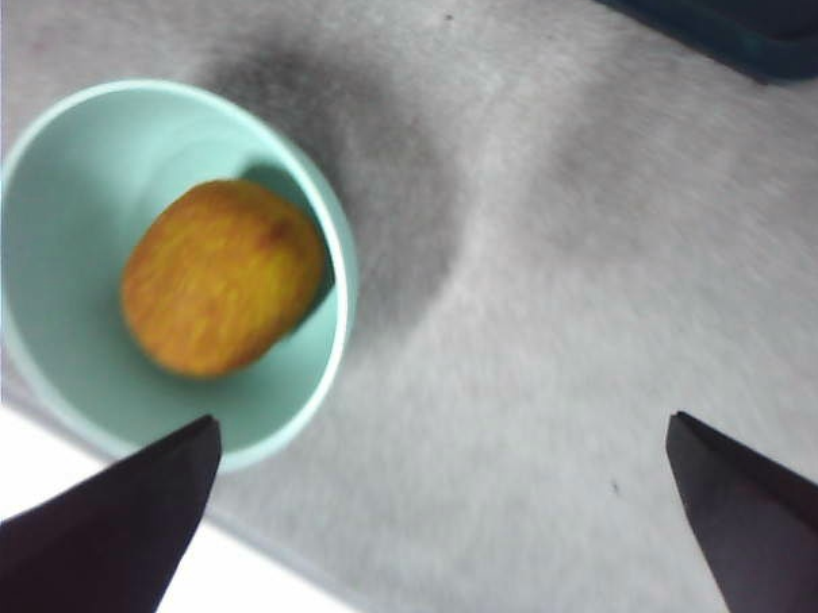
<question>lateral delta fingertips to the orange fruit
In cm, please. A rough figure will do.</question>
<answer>left by 7</answer>
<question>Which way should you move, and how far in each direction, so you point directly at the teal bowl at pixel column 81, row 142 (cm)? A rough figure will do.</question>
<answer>left by 11 and up by 4</answer>
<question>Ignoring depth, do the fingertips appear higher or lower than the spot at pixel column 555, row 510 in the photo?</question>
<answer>higher</answer>
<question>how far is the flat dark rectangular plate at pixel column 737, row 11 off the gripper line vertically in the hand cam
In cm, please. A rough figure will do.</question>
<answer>up by 8</answer>
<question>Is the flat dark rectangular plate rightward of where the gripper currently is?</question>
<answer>yes</answer>
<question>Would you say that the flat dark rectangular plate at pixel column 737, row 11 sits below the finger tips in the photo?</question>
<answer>no</answer>
